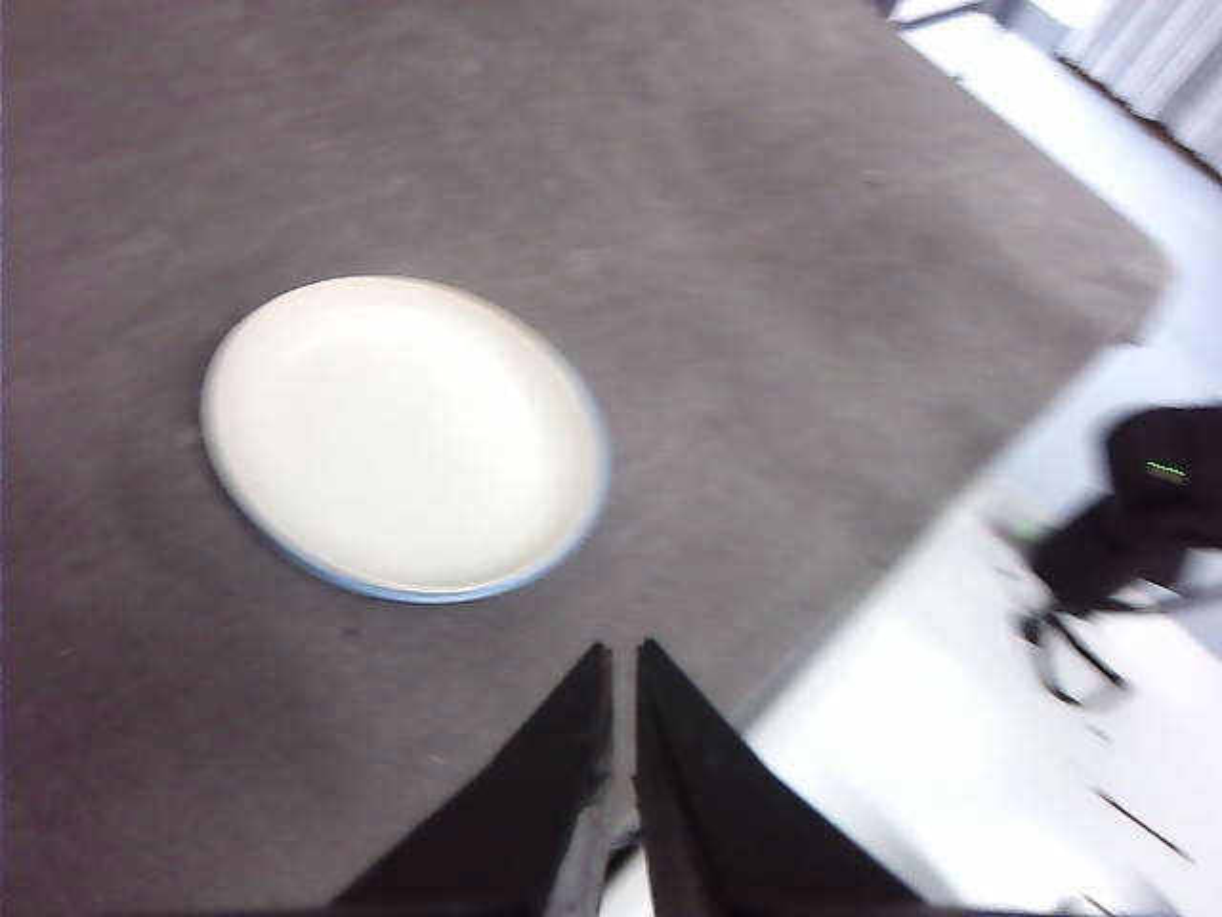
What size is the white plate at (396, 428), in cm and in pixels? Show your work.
True size ≈ 21.5 cm
Edges: (205, 439), (602, 439)
Size in the image = 602 − 205 = 397 px
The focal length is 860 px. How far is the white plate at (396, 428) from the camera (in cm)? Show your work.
Distance from the camera = focal length × true size ÷ size in the image = 860 × 21.5 ÷ 397 = 46.6 cm
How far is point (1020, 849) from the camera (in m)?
0.47
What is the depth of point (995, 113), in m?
0.96
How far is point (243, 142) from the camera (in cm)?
57.9
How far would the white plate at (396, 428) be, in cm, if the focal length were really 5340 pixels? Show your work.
Distance from the camera = focal length × true size ÷ size in the image = 5340 × 21.5 ÷ 397 = 289.2 cm
